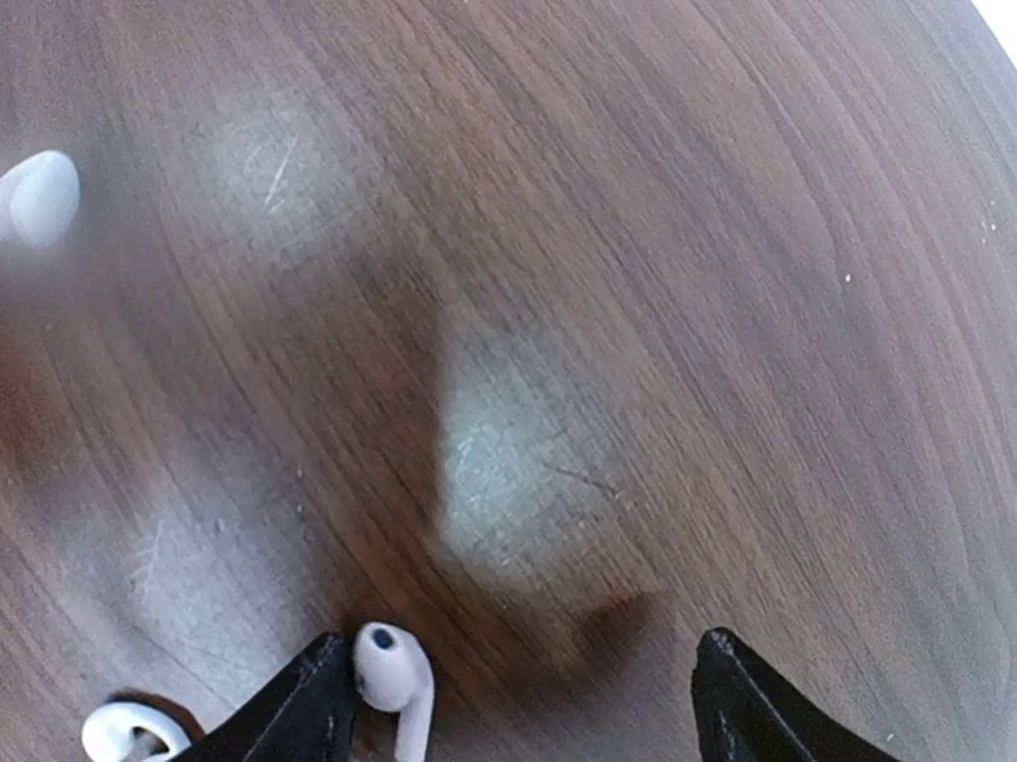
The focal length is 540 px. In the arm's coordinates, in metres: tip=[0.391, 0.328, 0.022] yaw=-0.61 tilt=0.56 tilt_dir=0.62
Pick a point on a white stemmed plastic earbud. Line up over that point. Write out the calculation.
White stemmed plastic earbud: at (390, 659)
Where the gripper would land: (515, 649)
Gap right in the image ~ -0.026 m
Gap up in the image ~ 0.002 m
Image right, in the arm's axes = (cos(yaw), sin(yaw)) = (cos(-0.61), sin(-0.61)) = (0.820, -0.573)
Image up, in the arm's axes = (-sin(yaw), cos(yaw)) = (0.573, 0.820)
Move = gap right * image right + gap up * image up = -0.026 * (0.820, -0.573) + 0.002 * (0.573, 0.820) = (-0.020, 0.017) m
New position = tip + move = (0.391, 0.328) + (-0.020, 0.017) = (0.371, 0.345) m
Length of the move = sqrt((-0.020)**2 + 0.017**2) = 0.026 m
Lined up already (within 0.02 m)? 0.026 >= 0.02, so no
